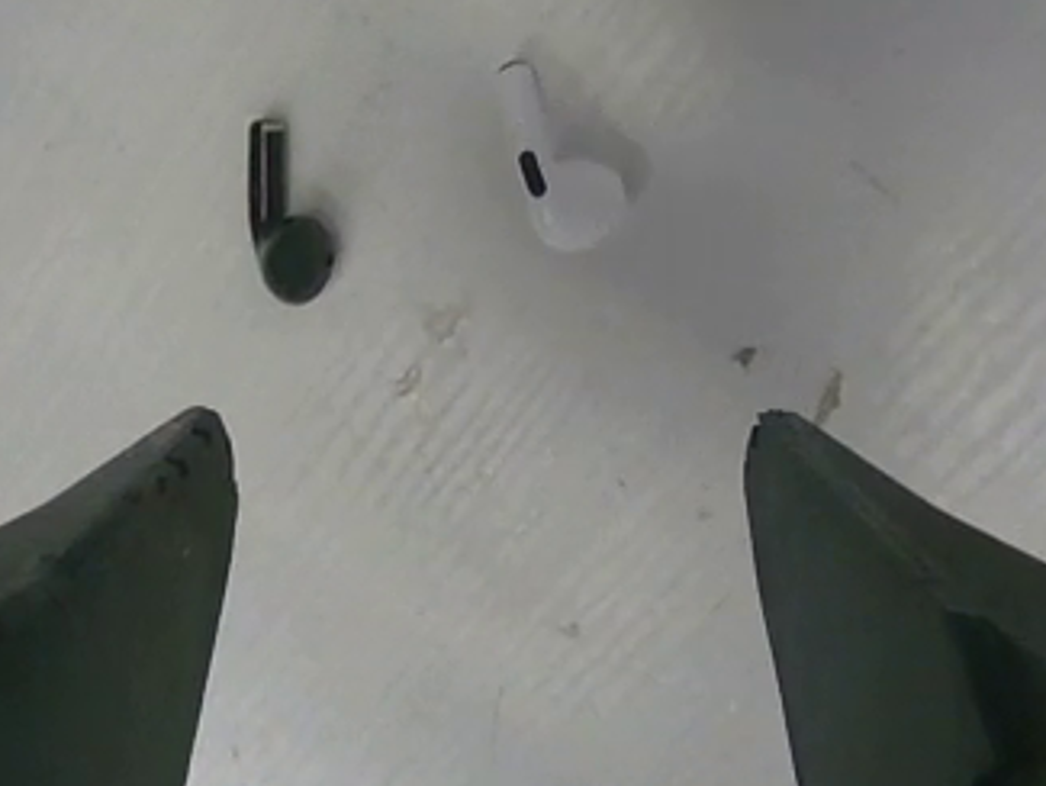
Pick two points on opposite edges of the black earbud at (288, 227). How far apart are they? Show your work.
Actual size ≈ 3.2 cm
Endpoints: (253, 122), (311, 296)
Size in the image = √((311 − 253)² + (296 − 122)²) = 183 px
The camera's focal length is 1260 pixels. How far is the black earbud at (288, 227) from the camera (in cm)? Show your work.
Depth = focal length × actual size ÷ size in the image = 1260 × 3.2 ÷ 183 = 22.0 cm
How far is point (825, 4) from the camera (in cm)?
20.3
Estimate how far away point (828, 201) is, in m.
0.208
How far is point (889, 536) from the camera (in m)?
0.102
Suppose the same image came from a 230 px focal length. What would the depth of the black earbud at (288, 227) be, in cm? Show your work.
Depth = focal length × actual size ÷ size in the image = 230 × 3.2 ÷ 183 = 4.0 cm
